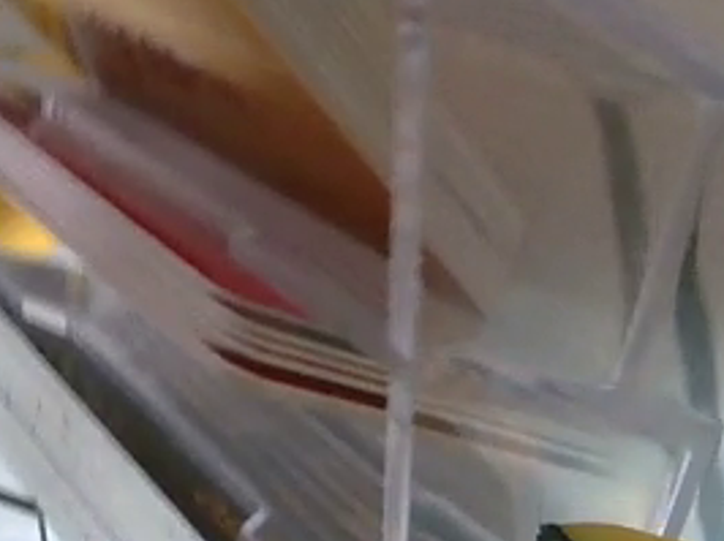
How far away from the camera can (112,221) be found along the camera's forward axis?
0.12 m

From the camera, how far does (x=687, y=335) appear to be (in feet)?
0.42

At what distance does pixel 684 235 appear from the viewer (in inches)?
4.98

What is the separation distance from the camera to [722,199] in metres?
0.12

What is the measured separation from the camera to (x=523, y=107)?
135mm

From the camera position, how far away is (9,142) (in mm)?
133

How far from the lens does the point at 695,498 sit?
131mm

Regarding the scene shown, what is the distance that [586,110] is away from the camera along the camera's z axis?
13.1 cm

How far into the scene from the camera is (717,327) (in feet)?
0.41

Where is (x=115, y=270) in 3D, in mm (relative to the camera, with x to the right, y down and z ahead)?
(-27, 0, 117)
